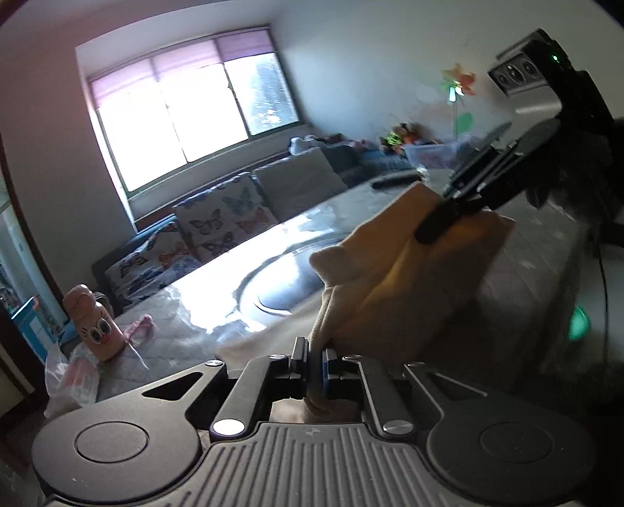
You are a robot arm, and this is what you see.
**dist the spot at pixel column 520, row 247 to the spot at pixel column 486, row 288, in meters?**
0.118 m.

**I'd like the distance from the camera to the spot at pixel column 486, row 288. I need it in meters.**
0.312 m.

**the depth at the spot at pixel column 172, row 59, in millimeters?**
2074 mm.

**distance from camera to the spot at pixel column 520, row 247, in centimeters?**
35.1 cm.

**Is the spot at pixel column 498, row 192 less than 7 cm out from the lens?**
No.

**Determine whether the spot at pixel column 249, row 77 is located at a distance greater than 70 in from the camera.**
Yes.

